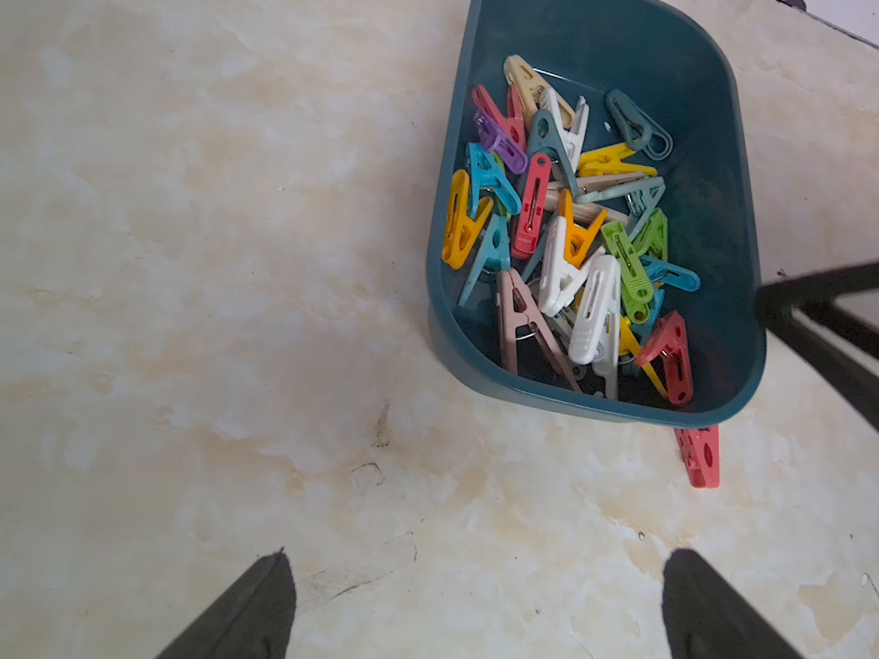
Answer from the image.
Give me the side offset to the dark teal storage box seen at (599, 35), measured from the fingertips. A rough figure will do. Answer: right by 0.08 m
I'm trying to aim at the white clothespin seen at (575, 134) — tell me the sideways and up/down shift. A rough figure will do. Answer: right by 0.07 m and up by 0.05 m
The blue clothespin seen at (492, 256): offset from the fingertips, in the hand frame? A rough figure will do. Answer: right by 0.01 m, up by 0.00 m and forward by 0.18 m
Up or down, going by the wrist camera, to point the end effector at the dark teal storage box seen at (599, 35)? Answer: up
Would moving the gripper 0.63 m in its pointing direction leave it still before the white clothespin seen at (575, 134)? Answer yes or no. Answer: no
